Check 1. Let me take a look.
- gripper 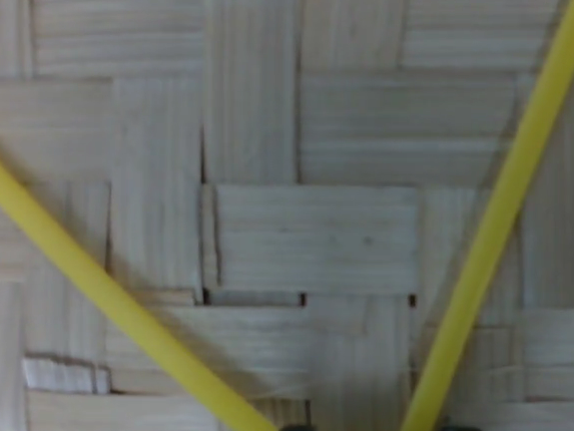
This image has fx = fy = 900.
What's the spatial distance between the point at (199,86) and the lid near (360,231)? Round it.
1 inch.

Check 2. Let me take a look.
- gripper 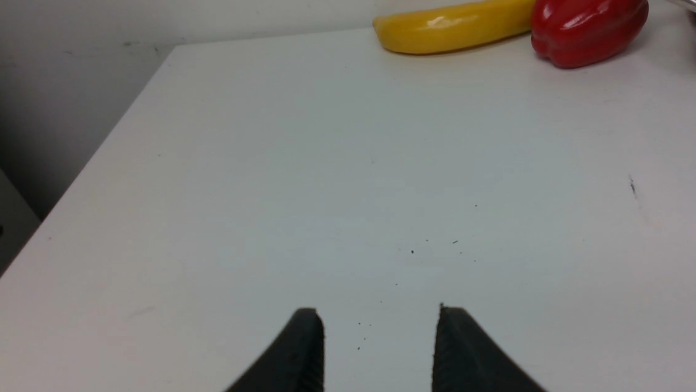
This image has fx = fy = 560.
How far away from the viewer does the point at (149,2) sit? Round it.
23 inches.

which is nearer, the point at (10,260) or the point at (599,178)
The point at (599,178).

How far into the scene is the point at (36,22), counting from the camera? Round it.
24 inches.

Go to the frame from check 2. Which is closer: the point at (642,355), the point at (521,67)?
The point at (642,355).

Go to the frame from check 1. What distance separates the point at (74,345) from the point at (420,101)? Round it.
2 inches.

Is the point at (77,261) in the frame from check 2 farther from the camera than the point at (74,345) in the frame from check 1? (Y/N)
Y.

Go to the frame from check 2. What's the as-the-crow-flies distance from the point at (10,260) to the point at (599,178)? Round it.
23 inches.

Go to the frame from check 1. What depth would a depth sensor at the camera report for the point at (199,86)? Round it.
5 inches.

